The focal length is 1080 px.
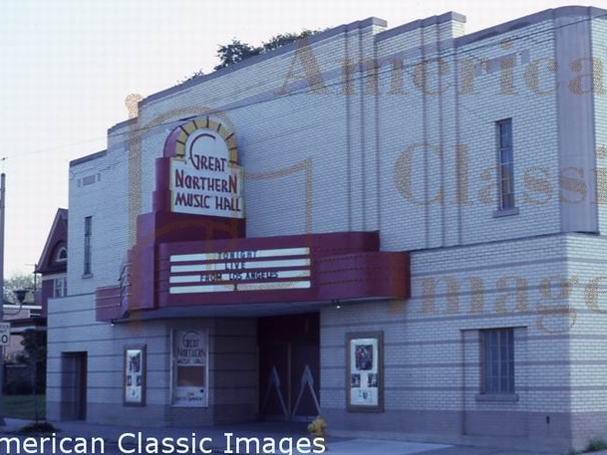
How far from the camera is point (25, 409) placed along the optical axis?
43.3 meters

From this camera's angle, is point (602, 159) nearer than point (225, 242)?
Yes

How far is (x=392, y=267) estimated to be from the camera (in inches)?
969

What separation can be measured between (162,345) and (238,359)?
2245 mm

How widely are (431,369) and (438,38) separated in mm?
7642

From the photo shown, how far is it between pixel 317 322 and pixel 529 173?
9.25m

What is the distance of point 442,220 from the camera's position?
81.2 ft

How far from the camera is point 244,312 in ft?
95.0

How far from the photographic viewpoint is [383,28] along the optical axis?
26.7 meters

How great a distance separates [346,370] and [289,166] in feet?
19.4

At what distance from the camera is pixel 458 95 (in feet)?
80.7

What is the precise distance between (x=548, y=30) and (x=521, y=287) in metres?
5.43

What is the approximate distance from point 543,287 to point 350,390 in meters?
6.13

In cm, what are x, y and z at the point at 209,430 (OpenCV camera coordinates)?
(-251, 544, 2890)

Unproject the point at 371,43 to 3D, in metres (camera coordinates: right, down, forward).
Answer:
(1.67, -4.54, 26.52)

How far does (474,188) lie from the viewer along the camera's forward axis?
79.1ft

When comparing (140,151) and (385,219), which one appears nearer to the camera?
(385,219)

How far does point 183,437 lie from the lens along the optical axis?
88.9ft

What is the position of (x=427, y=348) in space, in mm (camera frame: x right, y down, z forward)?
(2783, 2738, 24257)

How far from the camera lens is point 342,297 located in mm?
24895

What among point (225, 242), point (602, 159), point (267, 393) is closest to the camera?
point (602, 159)

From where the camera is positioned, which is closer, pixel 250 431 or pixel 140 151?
pixel 250 431

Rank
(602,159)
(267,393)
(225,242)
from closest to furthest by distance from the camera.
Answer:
(602,159), (225,242), (267,393)
